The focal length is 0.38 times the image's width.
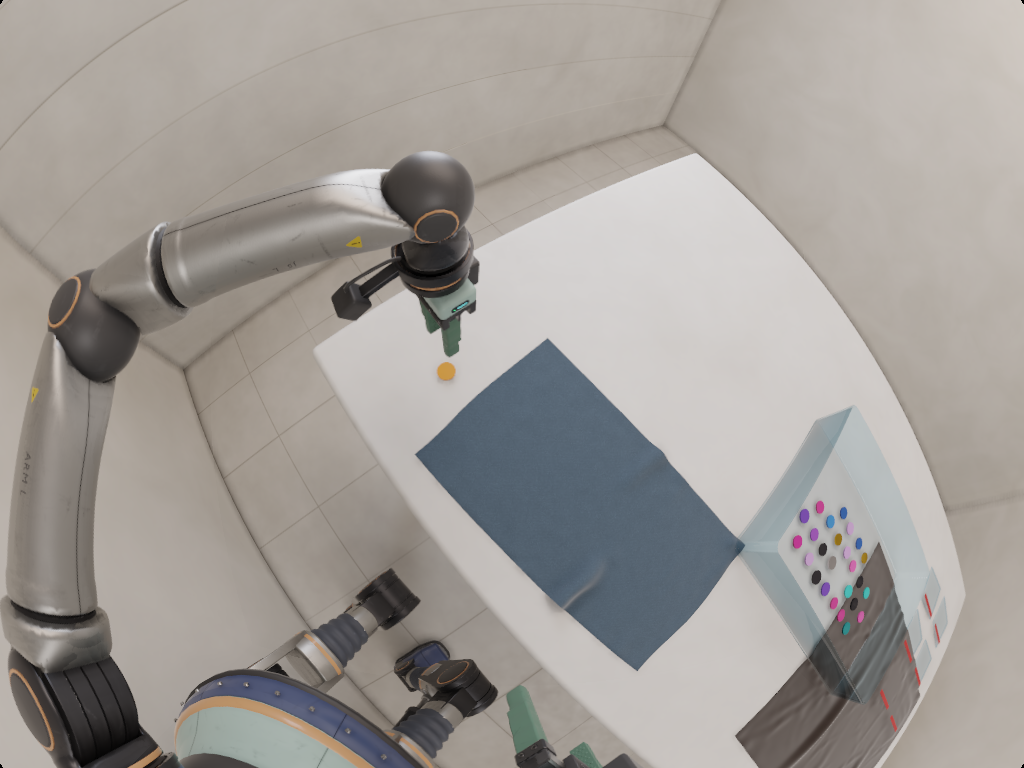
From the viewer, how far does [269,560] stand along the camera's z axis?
1.054 metres

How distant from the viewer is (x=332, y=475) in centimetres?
118.7

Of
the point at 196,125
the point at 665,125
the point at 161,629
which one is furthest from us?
the point at 665,125

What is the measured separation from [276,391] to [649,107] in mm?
2532

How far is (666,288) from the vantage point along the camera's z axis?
678 millimetres

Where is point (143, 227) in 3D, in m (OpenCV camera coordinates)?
(-1.077, -0.458, 0.684)

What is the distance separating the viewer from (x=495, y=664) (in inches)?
40.92

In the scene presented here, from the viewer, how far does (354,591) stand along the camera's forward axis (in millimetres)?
1068

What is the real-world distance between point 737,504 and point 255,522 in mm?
1427

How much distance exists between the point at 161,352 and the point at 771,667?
2057 millimetres

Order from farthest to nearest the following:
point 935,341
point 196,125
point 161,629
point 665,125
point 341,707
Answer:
point 665,125 → point 935,341 → point 196,125 → point 161,629 → point 341,707

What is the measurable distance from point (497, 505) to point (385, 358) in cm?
27.7

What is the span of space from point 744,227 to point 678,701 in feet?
3.355

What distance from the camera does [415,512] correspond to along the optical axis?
1.653 ft

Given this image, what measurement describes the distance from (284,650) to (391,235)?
673 millimetres

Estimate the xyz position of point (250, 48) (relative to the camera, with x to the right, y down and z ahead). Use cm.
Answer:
(-65.2, -83.7, 53.1)

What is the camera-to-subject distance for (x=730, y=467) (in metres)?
0.575

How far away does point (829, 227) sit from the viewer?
1.590 m

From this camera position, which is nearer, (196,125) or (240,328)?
(196,125)

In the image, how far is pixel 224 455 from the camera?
1.145m

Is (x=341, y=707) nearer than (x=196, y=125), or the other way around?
(x=341, y=707)

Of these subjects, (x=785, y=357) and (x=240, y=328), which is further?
(x=240, y=328)

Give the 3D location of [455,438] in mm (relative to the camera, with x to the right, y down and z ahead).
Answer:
(-81, 78, 542)
